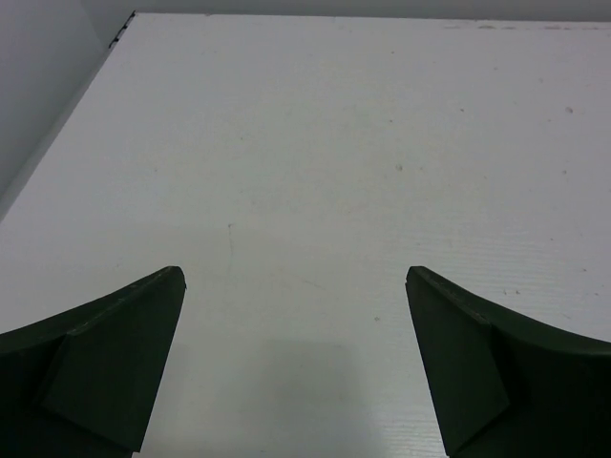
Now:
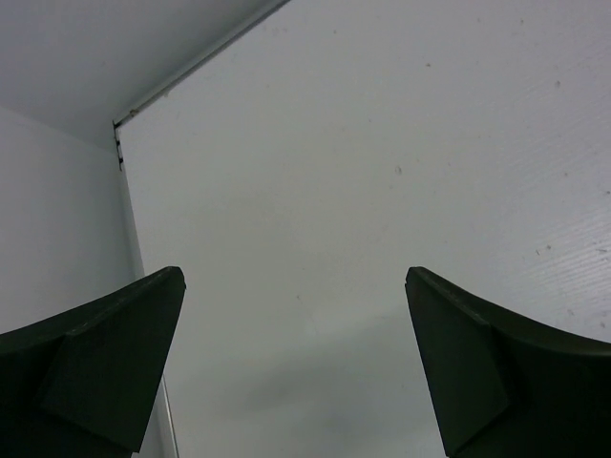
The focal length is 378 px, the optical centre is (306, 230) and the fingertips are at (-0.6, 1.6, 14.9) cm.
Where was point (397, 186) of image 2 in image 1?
[393, 180]
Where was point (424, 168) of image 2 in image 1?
[425, 177]
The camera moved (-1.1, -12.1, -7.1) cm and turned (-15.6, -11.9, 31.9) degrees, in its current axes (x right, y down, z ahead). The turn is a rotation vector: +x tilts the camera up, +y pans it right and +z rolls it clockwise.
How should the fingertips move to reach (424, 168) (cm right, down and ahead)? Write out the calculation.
Match in image 1: (425, 177)
Lens distortion: small
Without the rotation = (425, 177) rotated by (15.6, 11.9, -31.9) degrees = (445, -33)
Shift in y = -33 - 168 = -201 px
Pixels from centre = -33 - 230 = -263 px
Depth = (focal length × move down - pixels from centre × move ahead) / shift = (378 × (-12.1) - (-263) × (-7.1)) / (-201) = (-4573.8 - 1867.3) / (-201) = -6441.1 / (-201) = 32.0 cm
Right of the camera = (x - centre x) × depth / focal length = (424 - 306) × 32.0 / 378 = 10.0 cm
Down from the camera = (y - centre y) × depth / focal length = (168 - 230) × 32.0 / 378 = -5.2 cm
From the fingertips = (right, down, depth) - fingertips = (10.0, -5.2, 32.0) - (-0.6, 1.6, 14.9) = (10.6, -6.8, 17.1) cm
Is that point where the fingertips would close? no
